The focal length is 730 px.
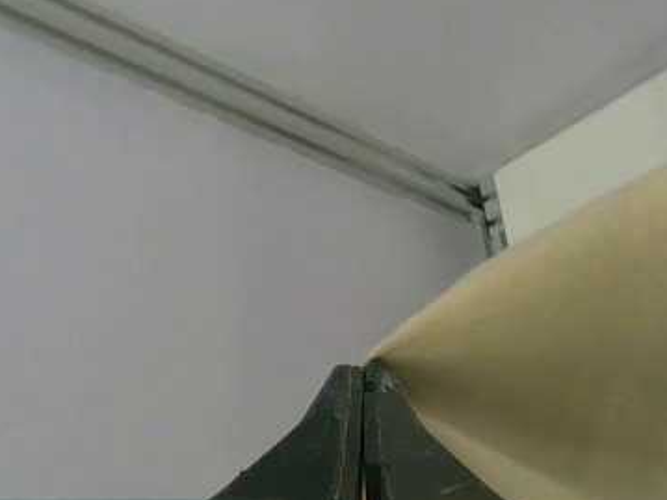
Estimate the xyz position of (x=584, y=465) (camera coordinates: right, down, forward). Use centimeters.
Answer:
(5.3, 4.6, 15.0)

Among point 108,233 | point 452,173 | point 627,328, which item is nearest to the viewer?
point 627,328

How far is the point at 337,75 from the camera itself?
2.014 feet

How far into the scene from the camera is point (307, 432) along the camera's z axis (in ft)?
0.338

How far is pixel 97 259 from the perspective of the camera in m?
0.470

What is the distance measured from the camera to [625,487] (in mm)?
149

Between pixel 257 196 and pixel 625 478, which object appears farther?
pixel 257 196

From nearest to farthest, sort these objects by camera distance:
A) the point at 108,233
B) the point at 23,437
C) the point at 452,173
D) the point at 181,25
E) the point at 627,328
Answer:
the point at 627,328 < the point at 23,437 < the point at 108,233 < the point at 181,25 < the point at 452,173

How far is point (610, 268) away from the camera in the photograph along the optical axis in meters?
0.140

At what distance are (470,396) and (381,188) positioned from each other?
0.569 m

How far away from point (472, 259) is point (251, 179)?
27.7 centimetres

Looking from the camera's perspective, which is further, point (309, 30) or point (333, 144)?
point (333, 144)

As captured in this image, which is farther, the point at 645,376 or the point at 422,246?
the point at 422,246

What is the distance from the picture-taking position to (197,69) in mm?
578

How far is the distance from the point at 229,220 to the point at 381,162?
196 millimetres

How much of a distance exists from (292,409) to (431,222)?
291mm

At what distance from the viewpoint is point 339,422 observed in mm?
106

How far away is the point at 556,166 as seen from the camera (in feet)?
2.219

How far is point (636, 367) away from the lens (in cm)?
14.5

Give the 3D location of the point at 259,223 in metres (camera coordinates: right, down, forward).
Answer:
(-0.058, -0.020, 0.578)

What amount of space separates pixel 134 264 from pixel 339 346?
7.01 inches

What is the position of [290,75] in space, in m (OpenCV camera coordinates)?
(-0.035, -0.144, 0.609)

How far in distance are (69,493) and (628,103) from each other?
0.538 meters
